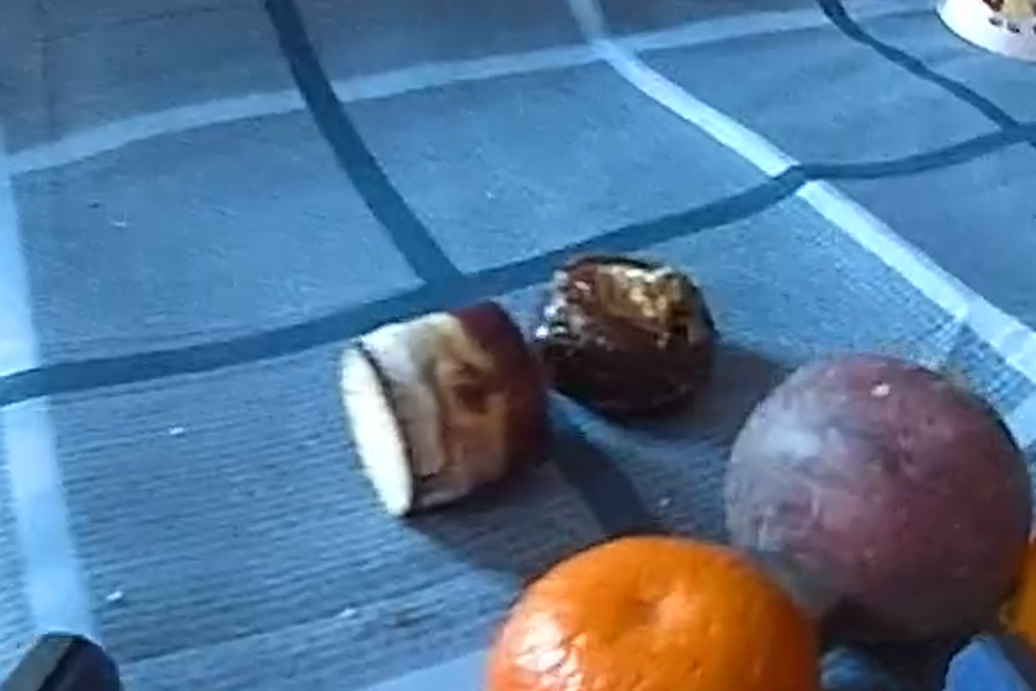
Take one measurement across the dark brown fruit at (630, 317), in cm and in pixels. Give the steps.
Physical size ≈ 3.4 cm
Endpoints: (611, 419), (641, 261)
Size in the image = sqrt((641 - 611)^2 + (419 - 261)^2) = 161 px
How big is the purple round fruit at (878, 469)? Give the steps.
Physical size ≈ 4.5 cm
Endpoints: (878, 355), (878, 645)
Size in the image = 645 - 355 = 290 px
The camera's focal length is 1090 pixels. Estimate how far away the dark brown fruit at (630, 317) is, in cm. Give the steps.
Depth = focal length * physical size / size in the image = 1090 * 3.4 / 161 = 23.0 cm
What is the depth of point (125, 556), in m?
0.189
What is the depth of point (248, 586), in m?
0.187
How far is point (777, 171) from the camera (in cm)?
29.8
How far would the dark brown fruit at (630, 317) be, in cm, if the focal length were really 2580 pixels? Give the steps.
Depth = focal length * physical size / size in the image = 2580 * 3.4 / 161 = 54.5 cm
